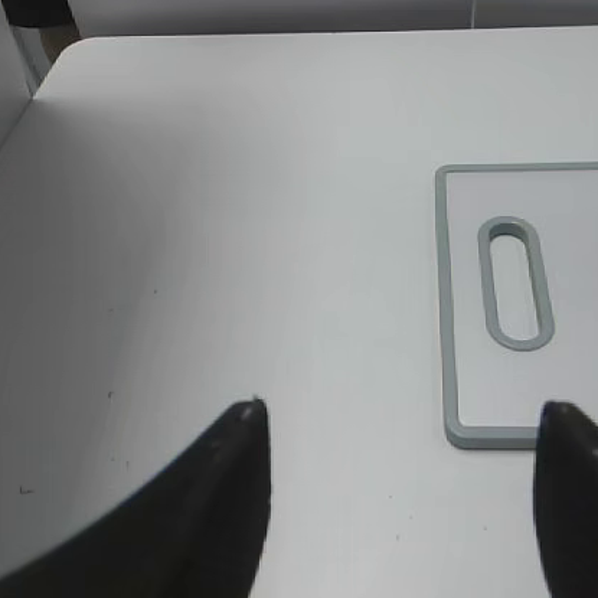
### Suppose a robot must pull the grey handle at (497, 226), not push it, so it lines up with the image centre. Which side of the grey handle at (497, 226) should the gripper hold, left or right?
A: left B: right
A

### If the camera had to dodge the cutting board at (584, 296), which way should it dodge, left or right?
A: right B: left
B

